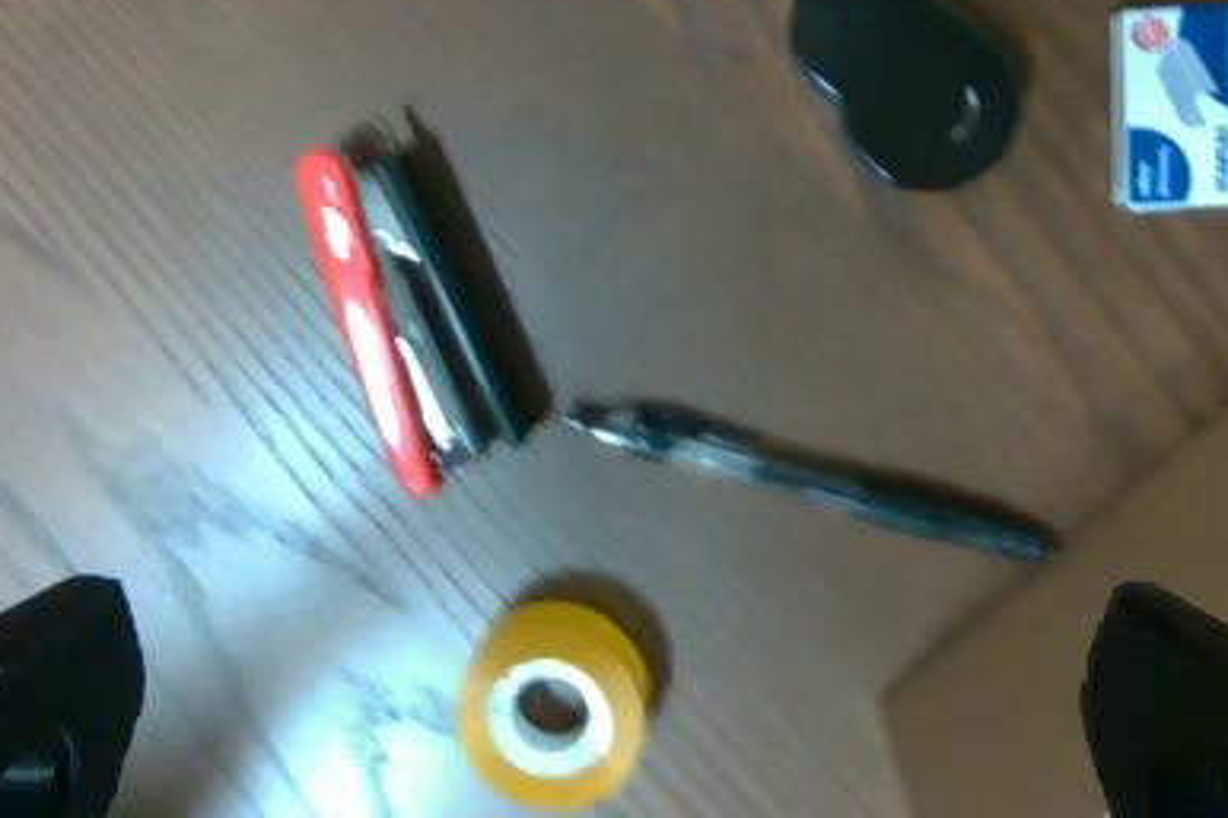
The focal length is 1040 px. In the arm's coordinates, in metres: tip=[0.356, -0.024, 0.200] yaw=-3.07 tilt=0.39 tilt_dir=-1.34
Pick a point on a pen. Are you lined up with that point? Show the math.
Pen: at (653, 431)
Spot straight below the gripper: (648, 335)
Error right in the picture ≈ 0.002 m
Error up in the picture ≈ -0.028 m
Picture right, in the arm's axes = (cos(yaw), sin(yaw)) = (cos(-3.07), sin(-3.07)) = (-0.997, -0.072)
Picture up, in the arm's axes = (-sin(yaw), cos(yaw)) = (0.072, -0.997)
Move = error right × picture right + error up × picture up = 0.002 × (-0.997, -0.072) + (-0.028) × (0.072, -0.997) = (-0.004, 0.028) m
New position = tip + move = (0.356, -0.024) + (-0.004, 0.028) = (0.352, 0.004) m
Length of the move = √((-0.004)² + 0.028²) = 0.028 m
Lined up (within 0.02 m)? 0.028 ≥ 0.02, so no
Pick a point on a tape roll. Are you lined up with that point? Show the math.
Tape roll: at (555, 689)
Spot straight below the gripper: (648, 335)
Error right in the picture ≈ -0.027 m
Error up in the picture ≈ -0.110 m
Picture right, in the arm's axes = (cos(yaw), sin(yaw)) = (cos(-3.07), sin(-3.07)) = (-0.997, -0.072)
Picture up, in the arm's axes = (-sin(yaw), cos(yaw)) = (0.072, -0.997)
Move = error right × picture right + error up × picture up = -0.027 × (-0.997, -0.072) + (-0.110) × (0.072, -0.997) = (0.019, 0.112) m
New position = tip + move = (0.356, -0.024) + (0.019, 0.112) = (0.375, 0.088) m
Length of the move = √(0.019² + 0.112²) = 0.114 m
Lined up (within 0.02 m)? 0.114 ≥ 0.02, so no
